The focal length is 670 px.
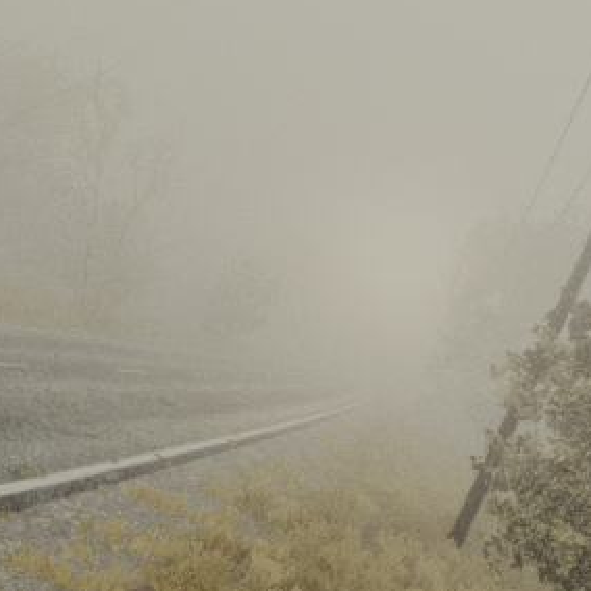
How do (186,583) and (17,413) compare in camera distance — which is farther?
(17,413)

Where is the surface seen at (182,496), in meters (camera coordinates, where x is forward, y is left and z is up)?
(8.33, 1.44, -2.59)

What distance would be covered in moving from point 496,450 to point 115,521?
739 centimetres

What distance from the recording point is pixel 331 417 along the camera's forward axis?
25.6 meters

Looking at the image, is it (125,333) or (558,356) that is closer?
(558,356)

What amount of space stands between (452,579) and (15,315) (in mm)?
16752

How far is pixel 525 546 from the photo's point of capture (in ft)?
29.0

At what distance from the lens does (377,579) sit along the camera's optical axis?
737 cm

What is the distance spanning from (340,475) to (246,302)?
1101 inches

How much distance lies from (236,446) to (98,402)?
298 centimetres

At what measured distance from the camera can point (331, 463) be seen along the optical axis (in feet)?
52.3

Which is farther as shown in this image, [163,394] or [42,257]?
[42,257]

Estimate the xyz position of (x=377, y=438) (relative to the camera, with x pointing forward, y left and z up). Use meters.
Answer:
(21.79, -2.77, -4.86)

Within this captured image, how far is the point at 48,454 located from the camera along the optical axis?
8.10 m

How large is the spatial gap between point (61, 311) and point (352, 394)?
23.7 meters

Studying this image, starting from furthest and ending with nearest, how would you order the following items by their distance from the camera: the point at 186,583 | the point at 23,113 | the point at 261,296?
the point at 261,296 > the point at 23,113 > the point at 186,583

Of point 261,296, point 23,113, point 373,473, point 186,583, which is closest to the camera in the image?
point 186,583

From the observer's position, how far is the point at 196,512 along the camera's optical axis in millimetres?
8278

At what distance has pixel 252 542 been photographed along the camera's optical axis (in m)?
7.52

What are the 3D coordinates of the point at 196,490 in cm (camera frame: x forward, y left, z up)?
(954, 143, -288)
